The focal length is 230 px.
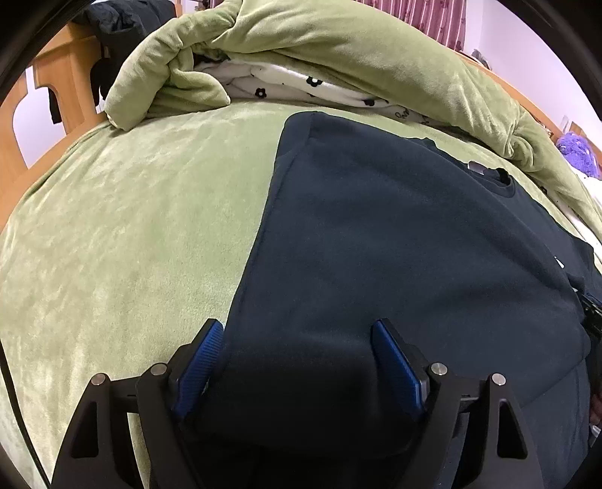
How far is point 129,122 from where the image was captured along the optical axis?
0.978 ft

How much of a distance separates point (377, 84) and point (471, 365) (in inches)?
15.76

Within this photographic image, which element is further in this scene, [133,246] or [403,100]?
[403,100]

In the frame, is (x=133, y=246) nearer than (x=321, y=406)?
No

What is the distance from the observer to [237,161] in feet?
0.682

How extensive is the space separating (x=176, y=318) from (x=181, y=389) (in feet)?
0.189

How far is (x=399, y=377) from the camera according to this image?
0.073 m

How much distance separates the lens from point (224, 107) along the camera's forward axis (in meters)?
0.349

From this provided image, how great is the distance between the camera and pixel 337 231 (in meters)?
0.129

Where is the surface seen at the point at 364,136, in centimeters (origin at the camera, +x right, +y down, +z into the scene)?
(5.0, -9.3, 14.9)

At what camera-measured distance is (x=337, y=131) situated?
15.7 cm

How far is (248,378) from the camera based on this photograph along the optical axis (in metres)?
0.088

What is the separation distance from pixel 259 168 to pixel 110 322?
0.174m

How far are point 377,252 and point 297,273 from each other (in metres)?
0.047

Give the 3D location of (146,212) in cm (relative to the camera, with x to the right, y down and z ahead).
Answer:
(-12.5, -4.1, 16.1)

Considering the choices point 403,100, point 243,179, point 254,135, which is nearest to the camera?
point 243,179

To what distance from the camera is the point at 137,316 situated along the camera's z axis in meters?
0.108

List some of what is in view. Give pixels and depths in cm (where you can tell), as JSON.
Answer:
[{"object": "dark navy sweatshirt", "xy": [395, 226], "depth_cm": 13.2}, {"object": "green bed sheet", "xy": [132, 226], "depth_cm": 15.1}, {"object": "purple plush", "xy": [576, 151]}, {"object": "bunched green quilt", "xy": [339, 49]}]
